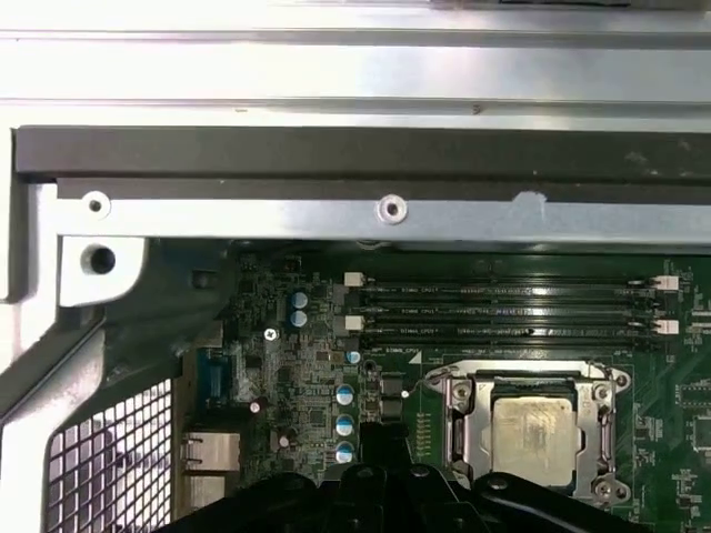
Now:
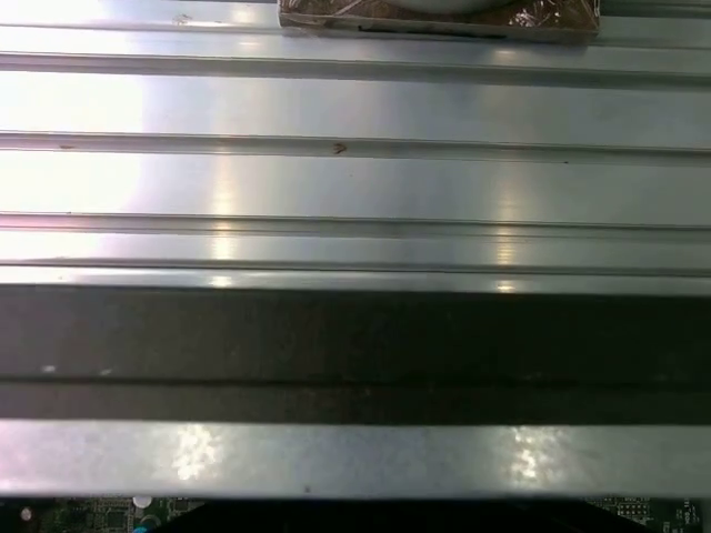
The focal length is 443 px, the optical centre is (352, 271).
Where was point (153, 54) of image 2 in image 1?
[320, 27]
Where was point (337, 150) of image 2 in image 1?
[475, 111]
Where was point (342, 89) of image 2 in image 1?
[484, 55]
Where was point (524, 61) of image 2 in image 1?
[644, 28]
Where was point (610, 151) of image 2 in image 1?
out of view
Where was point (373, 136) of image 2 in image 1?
[511, 96]
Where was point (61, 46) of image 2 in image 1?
[242, 21]
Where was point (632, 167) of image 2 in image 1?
out of view
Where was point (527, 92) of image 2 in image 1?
[646, 56]
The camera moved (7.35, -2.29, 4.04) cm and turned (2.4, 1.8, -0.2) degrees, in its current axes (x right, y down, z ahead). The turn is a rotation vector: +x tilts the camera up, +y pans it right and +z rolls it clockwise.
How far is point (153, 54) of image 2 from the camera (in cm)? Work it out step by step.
Same point in image 1: (320, 27)
Lens distortion: small
Without the rotation = (320, 27) rotated by (-2.4, -1.8, 0.2) degrees = (308, 50)
Disparity in x = 308 - 153 = 155 px
Pixels from centre = 308 - 352 = -44 px
Depth = (focal length × move right - pixels from centre × move ahead) / disparity = (443 × 7.35 - (-44) × 4.04) / 155 = (3256.05 - (-177.76)) / 155 = 3433.81 / 155 = 22.2 cm
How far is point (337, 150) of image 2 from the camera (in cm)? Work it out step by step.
Same point in image 1: (475, 111)
Lens distortion: small
Without the rotation = (475, 111) rotated by (-2.4, -1.8, 0.2) degrees = (459, 133)
Disparity in x = 459 - 337 = 122 px
Pixels from centre = 459 - 352 = 107 px
Depth = (focal length × move right - pixels from centre × move ahead) / disparity = (443 × 7.35 - 107 × 4.04) / 122 = (3256.05 - 432.28) / 122 = 2823.77 / 122 = 23.1 cm
